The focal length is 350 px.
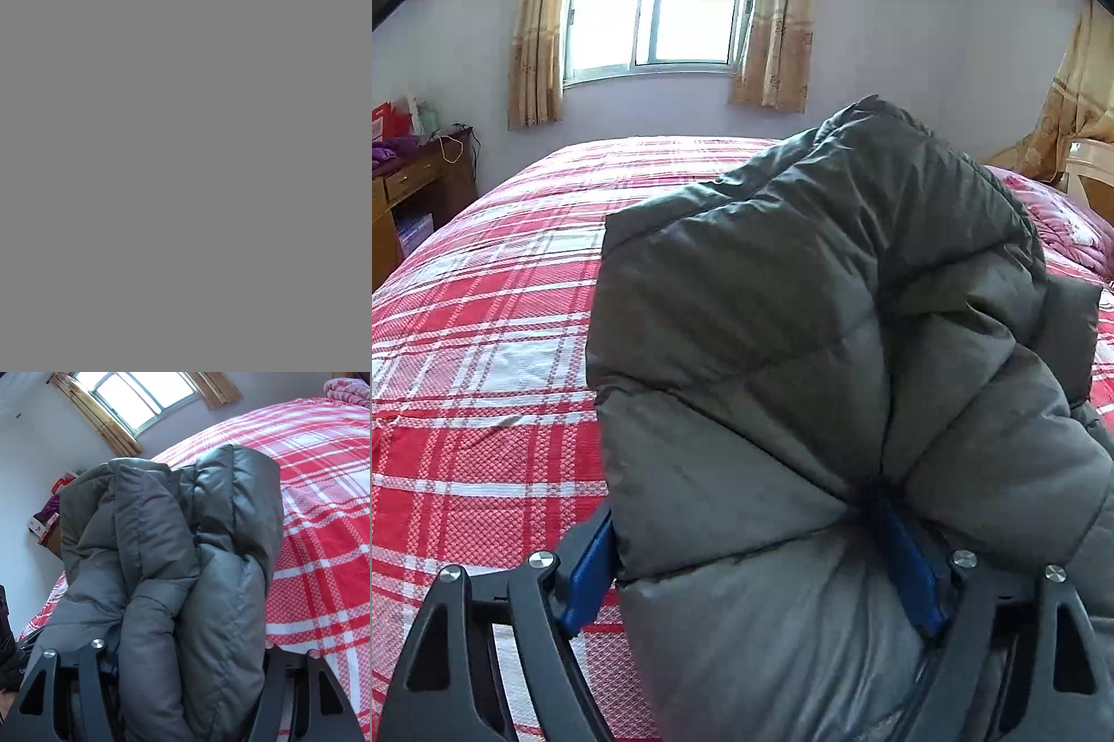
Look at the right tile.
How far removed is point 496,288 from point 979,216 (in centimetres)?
31.6

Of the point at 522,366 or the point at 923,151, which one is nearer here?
the point at 923,151

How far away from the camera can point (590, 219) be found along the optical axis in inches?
13.19

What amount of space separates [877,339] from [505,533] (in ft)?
0.526

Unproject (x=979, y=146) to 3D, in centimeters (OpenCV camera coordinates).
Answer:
(128.6, -126.9, 130.5)

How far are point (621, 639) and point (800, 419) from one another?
101 mm

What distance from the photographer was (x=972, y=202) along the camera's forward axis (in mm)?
93

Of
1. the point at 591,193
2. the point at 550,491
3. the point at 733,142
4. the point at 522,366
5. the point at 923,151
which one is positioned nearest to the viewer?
the point at 923,151

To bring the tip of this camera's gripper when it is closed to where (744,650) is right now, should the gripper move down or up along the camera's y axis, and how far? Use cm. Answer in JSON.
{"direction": "down", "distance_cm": 2.4}

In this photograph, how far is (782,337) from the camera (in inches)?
3.64

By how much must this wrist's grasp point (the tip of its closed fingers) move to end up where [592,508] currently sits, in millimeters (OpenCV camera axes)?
(-65, 14, 0)

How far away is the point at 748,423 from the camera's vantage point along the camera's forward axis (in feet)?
0.309

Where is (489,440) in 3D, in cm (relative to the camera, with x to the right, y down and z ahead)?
(-12.9, 3.3, 14.1)

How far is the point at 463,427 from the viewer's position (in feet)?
0.465

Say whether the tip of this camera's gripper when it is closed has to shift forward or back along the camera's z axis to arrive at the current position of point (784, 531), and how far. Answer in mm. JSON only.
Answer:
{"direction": "back", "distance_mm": 40}

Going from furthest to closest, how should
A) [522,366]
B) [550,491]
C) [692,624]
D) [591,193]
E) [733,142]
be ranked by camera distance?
[733,142], [591,193], [522,366], [550,491], [692,624]

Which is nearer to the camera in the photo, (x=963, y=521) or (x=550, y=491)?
(x=963, y=521)

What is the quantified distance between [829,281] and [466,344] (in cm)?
23.2

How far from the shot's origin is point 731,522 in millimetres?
85

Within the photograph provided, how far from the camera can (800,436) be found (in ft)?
0.314

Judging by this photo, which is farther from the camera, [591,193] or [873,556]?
[591,193]

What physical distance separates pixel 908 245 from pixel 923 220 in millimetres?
10

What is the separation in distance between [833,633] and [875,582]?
0.068ft

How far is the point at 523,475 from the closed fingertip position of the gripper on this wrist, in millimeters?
102

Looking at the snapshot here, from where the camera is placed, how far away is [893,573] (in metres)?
0.079

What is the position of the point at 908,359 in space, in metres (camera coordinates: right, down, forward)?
(0.051, -0.004, 0.100)

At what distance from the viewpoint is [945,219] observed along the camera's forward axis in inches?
3.68
